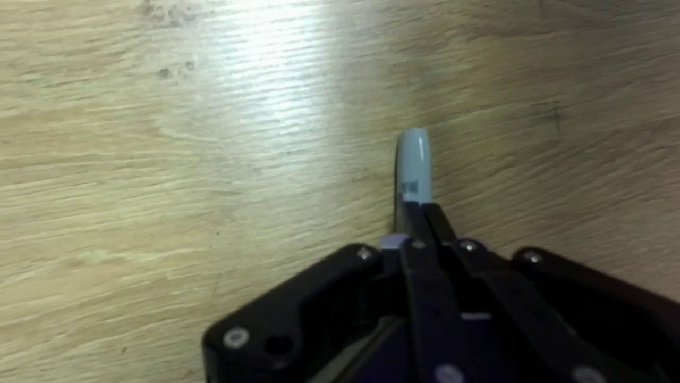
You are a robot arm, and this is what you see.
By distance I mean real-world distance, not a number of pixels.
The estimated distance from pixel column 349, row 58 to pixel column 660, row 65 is 179 mm.
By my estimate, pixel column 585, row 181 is 210 mm from the camera.
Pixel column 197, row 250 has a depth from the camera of 180 mm.
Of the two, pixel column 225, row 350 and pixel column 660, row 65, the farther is pixel column 660, row 65.
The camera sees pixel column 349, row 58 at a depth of 193 mm.
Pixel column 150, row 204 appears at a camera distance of 178 mm.
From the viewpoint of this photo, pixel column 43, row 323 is 171 mm away.
